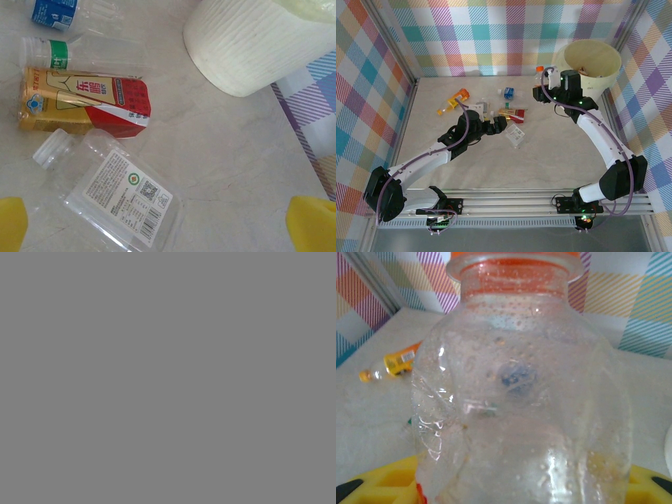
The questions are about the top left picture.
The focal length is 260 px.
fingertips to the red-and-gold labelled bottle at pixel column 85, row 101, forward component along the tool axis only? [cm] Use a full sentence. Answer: Measured along the approach axis, the fingertips are short of the red-and-gold labelled bottle at pixel column 85, row 101 by 17.4 cm.
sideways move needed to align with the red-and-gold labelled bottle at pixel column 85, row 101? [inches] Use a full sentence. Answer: Lining my fingers up with the red-and-gold labelled bottle at pixel column 85, row 101 takes a sideways move of 2.8 in to the left.
